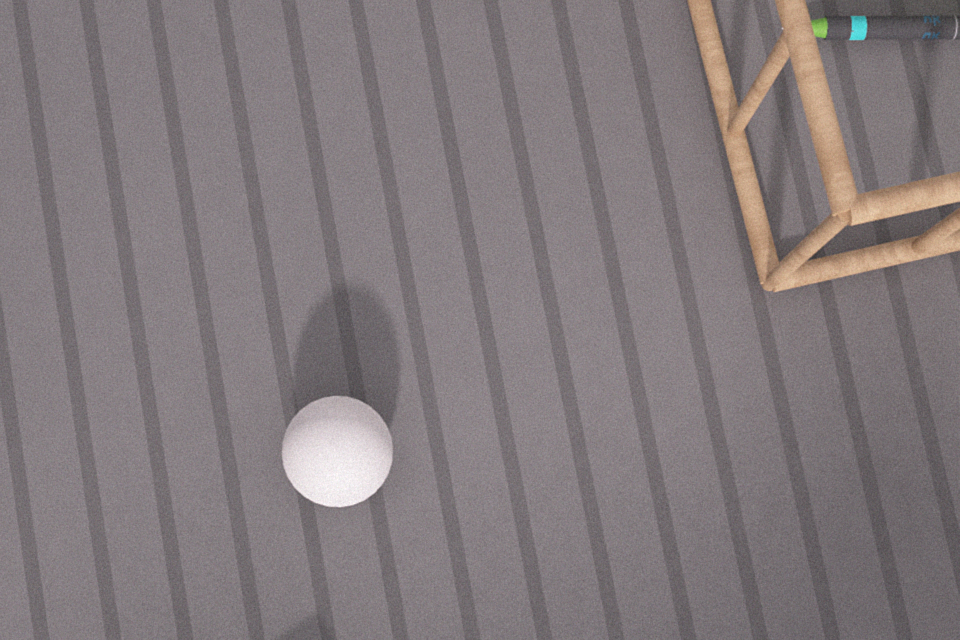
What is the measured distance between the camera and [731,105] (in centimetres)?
49.6

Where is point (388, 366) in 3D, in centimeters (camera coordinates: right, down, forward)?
(-3.0, 1.5, 49.2)

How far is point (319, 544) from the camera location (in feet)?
1.59

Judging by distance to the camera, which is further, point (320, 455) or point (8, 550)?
point (8, 550)

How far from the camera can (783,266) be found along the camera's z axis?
1.508ft

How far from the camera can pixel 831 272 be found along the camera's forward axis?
0.49m

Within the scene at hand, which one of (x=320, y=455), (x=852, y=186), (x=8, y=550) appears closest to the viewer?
(x=852, y=186)

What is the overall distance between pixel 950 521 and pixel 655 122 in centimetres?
16.4

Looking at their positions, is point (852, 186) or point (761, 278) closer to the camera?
point (852, 186)

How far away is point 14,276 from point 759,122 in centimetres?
25.7

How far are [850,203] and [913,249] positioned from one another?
11.3 centimetres

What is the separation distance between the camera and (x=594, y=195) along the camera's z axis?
1.643 feet

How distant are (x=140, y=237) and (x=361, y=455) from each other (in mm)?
113

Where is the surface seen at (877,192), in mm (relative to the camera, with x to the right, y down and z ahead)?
(103, -33, 386)

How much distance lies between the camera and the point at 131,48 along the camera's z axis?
509 millimetres

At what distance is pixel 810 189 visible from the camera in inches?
19.71

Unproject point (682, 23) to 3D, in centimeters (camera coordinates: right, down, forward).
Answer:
(7.0, -10.2, 50.9)

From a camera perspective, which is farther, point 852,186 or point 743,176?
point 743,176

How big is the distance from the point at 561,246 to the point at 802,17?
0.435 ft

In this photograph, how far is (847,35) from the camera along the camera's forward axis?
0.50 metres

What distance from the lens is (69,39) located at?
0.51 m

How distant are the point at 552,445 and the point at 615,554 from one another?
0.134 ft

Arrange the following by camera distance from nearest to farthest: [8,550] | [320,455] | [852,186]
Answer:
[852,186] → [320,455] → [8,550]
